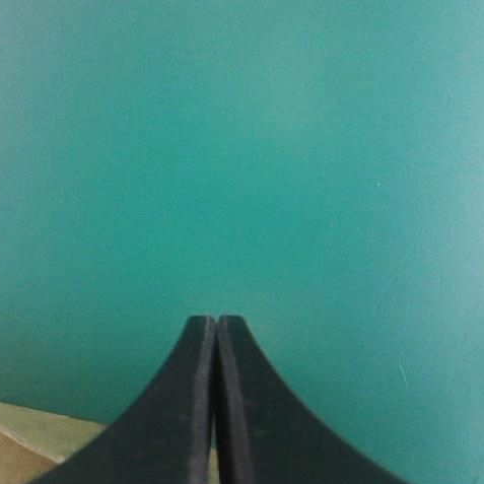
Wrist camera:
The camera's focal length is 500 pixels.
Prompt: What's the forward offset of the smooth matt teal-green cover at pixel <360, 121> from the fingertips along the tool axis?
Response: around 190 mm

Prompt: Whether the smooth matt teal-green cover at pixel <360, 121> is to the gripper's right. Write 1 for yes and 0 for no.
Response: 1

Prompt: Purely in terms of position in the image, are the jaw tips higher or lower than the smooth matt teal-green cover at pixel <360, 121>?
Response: lower

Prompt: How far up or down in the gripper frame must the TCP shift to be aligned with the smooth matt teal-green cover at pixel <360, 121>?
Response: 24 mm up

